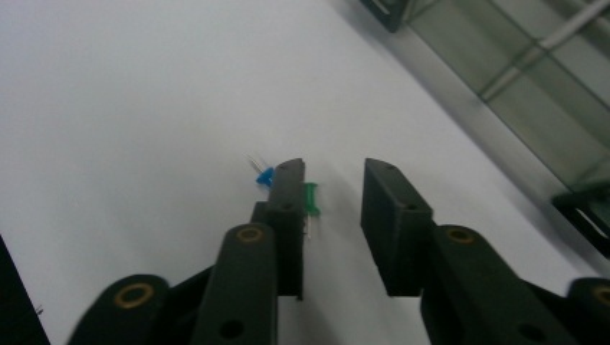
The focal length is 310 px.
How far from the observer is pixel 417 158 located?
0.422ft

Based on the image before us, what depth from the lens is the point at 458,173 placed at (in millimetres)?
126

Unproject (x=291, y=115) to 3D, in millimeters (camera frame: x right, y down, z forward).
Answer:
(-5, -25, 137)

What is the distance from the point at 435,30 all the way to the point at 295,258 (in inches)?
4.23

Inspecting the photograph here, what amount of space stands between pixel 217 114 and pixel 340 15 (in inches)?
2.86

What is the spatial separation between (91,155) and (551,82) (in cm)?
17.9

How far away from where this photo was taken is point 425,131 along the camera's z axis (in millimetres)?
130

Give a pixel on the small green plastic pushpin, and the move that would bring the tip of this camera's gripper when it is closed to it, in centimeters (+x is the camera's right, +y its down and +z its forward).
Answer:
(312, 199), offset (-0.5, 0.2, 1.6)

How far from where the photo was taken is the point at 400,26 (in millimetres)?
139

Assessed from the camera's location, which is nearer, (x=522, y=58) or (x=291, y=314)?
(x=522, y=58)

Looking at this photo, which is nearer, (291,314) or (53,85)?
(291,314)

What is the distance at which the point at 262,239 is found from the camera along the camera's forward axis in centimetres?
6.9

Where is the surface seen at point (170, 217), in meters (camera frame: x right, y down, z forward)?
(-0.057, 0.019, 0.133)

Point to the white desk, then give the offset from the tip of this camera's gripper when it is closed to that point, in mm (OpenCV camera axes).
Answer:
(131,101), offset (-90, -42, 33)

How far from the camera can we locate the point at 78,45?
0.504 ft

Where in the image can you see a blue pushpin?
[265,176]

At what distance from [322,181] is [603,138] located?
9.0 centimetres

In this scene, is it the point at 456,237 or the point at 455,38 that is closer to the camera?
the point at 456,237

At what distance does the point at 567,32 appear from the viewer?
0.428ft

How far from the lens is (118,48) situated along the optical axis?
0.497ft
